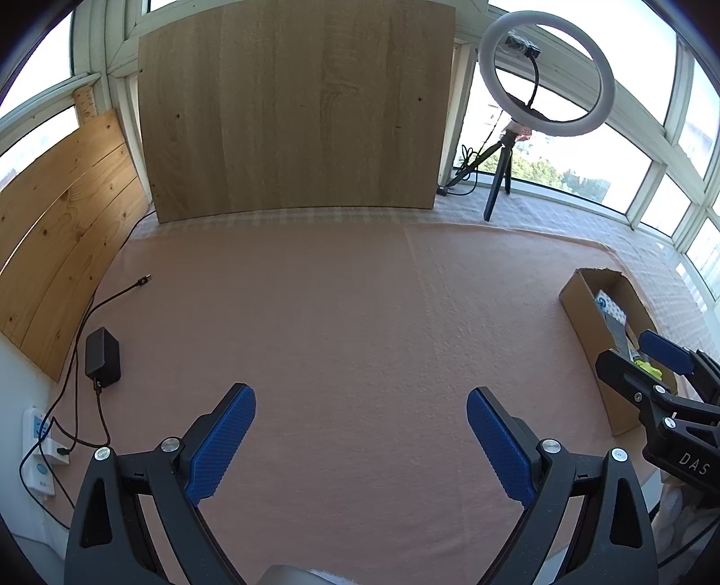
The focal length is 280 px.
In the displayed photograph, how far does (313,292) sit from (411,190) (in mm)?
284

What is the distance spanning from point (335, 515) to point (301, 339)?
20.4 centimetres

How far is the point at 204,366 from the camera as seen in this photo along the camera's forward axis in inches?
11.74

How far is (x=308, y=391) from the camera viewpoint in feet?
0.953

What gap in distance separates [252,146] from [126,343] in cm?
39.4

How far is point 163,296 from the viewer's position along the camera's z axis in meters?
0.359

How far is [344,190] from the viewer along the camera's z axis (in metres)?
0.488

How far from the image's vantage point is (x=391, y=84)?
0.371m

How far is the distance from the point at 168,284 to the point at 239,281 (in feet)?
0.435

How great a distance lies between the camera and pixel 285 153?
43.6 cm

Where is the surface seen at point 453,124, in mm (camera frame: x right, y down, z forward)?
(212, -405, 510)

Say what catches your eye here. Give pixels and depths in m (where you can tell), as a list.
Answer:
- black power adapter (102, 358)
- box (585, 311): 0.349 m

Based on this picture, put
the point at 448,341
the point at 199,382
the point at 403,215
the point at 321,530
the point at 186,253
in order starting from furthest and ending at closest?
the point at 403,215
the point at 186,253
the point at 448,341
the point at 199,382
the point at 321,530

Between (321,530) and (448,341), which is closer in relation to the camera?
(321,530)

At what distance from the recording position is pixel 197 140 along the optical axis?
0.392 m

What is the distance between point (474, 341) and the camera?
0.336 meters

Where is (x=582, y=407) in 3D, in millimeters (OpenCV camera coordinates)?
(308, 143, 273)

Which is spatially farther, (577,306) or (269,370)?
(577,306)
